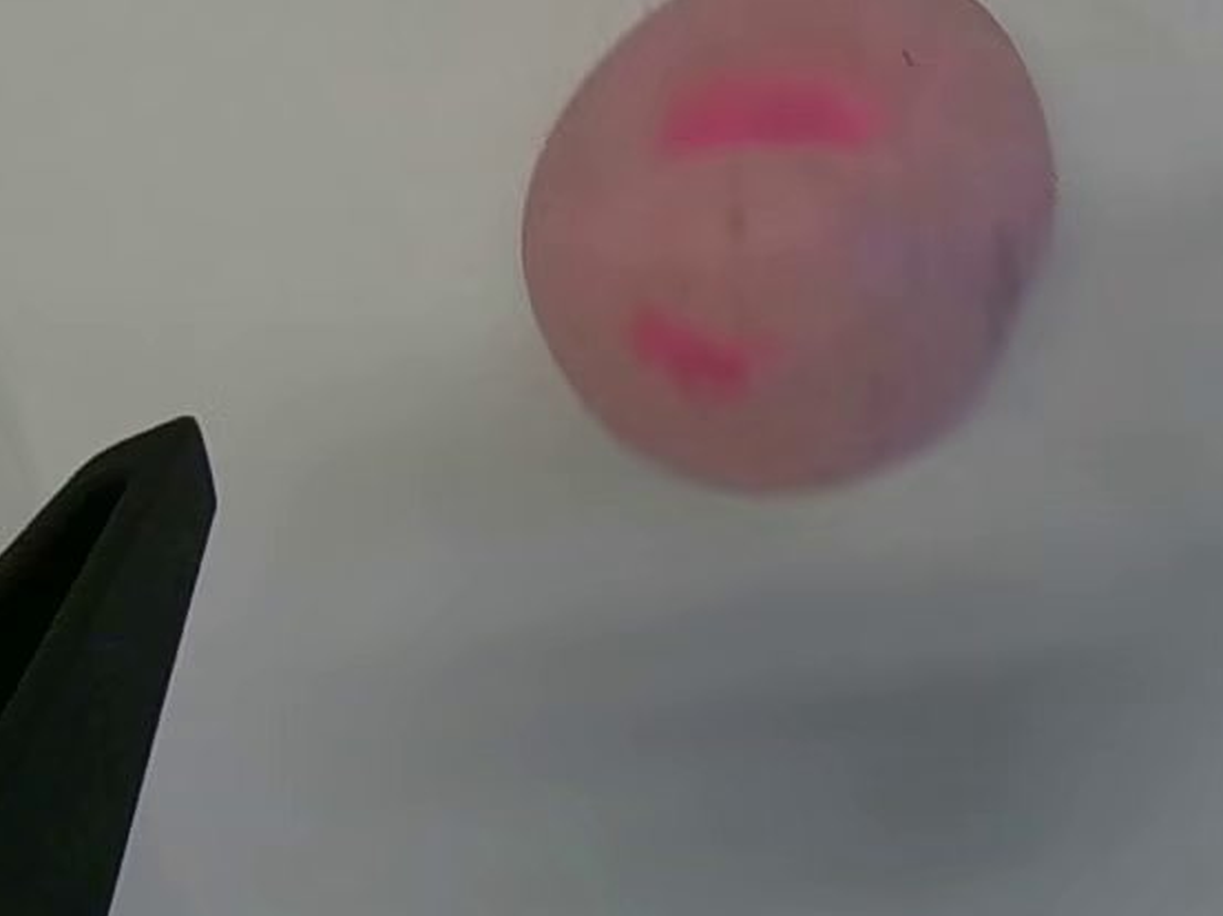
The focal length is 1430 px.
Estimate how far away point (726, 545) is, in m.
0.225
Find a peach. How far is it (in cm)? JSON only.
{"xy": [790, 220], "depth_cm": 20.9}
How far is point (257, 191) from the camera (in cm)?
21.8
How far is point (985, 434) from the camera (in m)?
0.220
